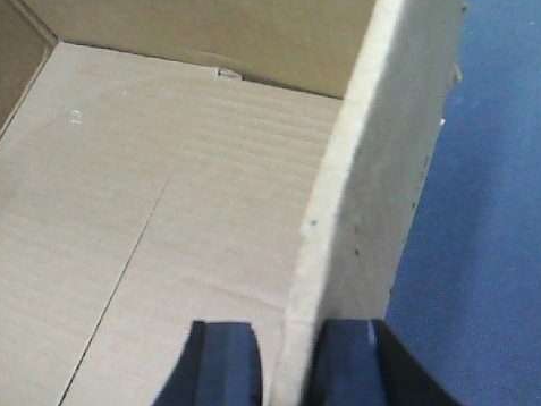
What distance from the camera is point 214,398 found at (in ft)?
0.269

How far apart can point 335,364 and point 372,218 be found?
0.152ft

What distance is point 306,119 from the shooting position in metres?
0.338

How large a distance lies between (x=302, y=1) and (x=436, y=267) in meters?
0.282

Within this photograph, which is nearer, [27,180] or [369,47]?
[369,47]

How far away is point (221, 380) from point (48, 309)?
0.271 metres

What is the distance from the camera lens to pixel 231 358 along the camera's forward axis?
0.091 m

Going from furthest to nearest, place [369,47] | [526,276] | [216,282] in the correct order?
[526,276], [216,282], [369,47]

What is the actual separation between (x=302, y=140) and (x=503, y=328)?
244 mm

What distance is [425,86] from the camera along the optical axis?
0.492ft

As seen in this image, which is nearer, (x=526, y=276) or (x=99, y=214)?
(x=99, y=214)

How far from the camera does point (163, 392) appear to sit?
8.4 centimetres

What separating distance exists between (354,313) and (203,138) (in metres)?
0.240

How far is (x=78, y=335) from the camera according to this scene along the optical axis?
313 millimetres

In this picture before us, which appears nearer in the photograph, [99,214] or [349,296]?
[349,296]

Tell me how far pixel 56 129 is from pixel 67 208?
0.206ft

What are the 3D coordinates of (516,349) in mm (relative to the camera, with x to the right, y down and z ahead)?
(191, 114, 436)

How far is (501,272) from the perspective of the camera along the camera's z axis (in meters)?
0.471

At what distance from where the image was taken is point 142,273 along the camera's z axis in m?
0.319

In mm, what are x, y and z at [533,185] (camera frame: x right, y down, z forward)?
(237, -16, 506)

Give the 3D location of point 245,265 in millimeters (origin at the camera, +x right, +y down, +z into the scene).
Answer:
(-14, 34, 306)

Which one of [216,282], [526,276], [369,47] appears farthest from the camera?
[526,276]

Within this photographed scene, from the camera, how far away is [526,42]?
0.591 meters
